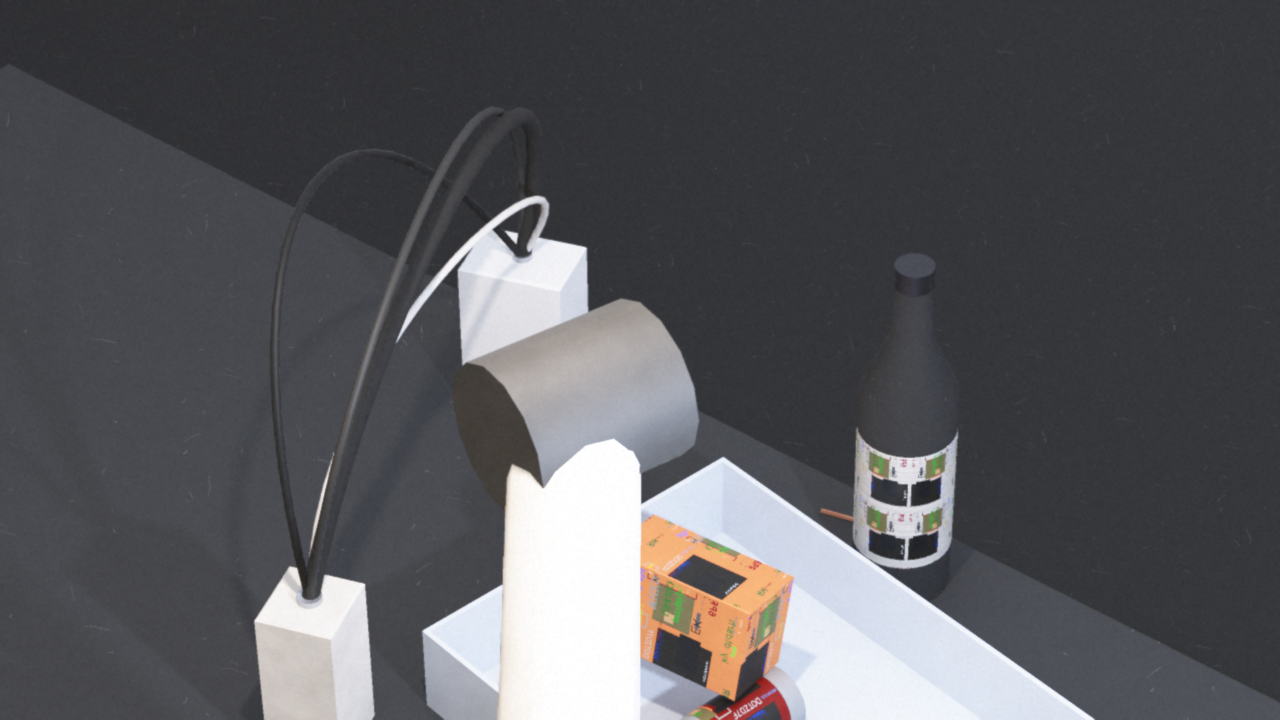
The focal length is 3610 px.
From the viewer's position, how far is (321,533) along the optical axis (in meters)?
2.527

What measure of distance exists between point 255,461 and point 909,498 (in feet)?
1.831

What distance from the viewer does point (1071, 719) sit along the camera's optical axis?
2.597 meters

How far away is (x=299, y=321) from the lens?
3080 millimetres

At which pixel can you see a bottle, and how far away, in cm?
[907, 442], 268.7 cm

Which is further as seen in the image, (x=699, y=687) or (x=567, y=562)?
(x=699, y=687)

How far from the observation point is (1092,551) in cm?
393.8

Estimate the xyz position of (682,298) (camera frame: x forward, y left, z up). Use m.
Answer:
(4.302, -0.051, 0.073)

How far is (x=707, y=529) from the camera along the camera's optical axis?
9.320 ft

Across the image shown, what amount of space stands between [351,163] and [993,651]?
2.040m

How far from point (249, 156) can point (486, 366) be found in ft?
8.639

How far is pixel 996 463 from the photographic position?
13.310 ft

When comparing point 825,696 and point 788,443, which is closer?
point 825,696

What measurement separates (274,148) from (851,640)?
196.3 centimetres

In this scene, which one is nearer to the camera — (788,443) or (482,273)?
(482,273)

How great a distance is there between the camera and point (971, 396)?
415.1 cm

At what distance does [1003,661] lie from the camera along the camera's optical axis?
2632mm

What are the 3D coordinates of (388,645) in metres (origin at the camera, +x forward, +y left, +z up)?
(2.760, 0.192, -0.218)
